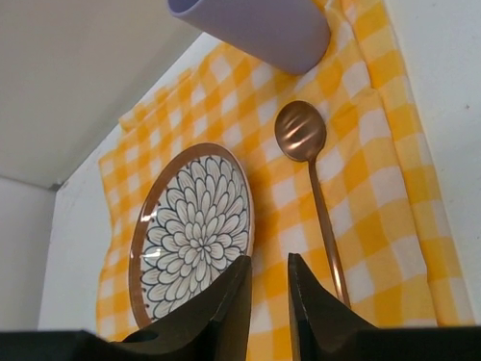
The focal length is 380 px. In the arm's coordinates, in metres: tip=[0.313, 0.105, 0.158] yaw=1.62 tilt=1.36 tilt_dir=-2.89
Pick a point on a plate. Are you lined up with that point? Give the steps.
Plate: at (192, 232)
Going straight down, the gripper lands at: (402, 299)
Gap right in the picture ≈ -0.235 m
Gap up in the picture ≈ 0.105 m
Picture right, in the arm's axes = (cos(yaw), sin(yaw)) = (cos(1.62), sin(1.62)) = (-0.049, 0.999)
Picture up, in the arm's axes = (-sin(yaw), cos(yaw)) = (-0.999, -0.049)
Move = gap right × picture right + gap up × picture up = -0.235 × (-0.049, 0.999) + 0.105 × (-0.999, -0.049) = (-0.093, -0.240) m
New position = tip + move = (0.313, 0.105) + (-0.093, -0.240) = (0.220, -0.135) m
Distance to move = √((-0.093)² + (-0.240)²) = 0.257 m
Lined up (within 0.02 m)? 0.257 ≥ 0.02, so no
